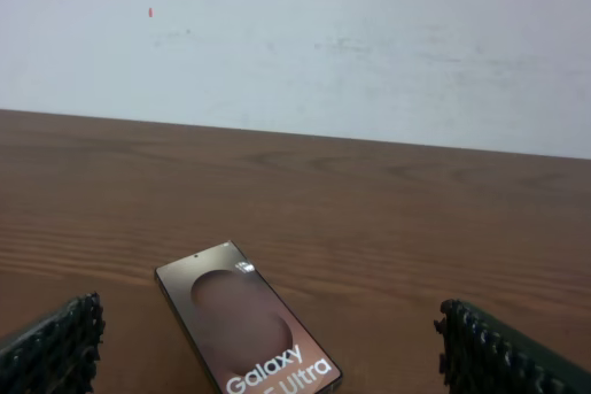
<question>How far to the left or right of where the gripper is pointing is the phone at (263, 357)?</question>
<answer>Left: 11mm</answer>
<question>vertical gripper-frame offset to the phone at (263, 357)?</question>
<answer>Down: 147mm</answer>
